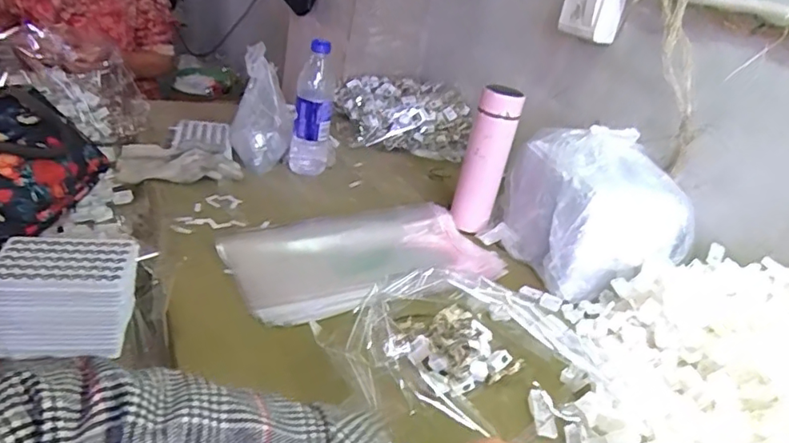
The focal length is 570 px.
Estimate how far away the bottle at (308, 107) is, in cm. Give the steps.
Opposite edges: (323, 39), (306, 175)
Physical span ≈ 22.8 cm
Span in the image = √((323 - 306)² + (175 - 39)²) = 137 px
Distance = focal length × physical span / span in the image = 570 × 22.8 / 137 = 94.9 cm
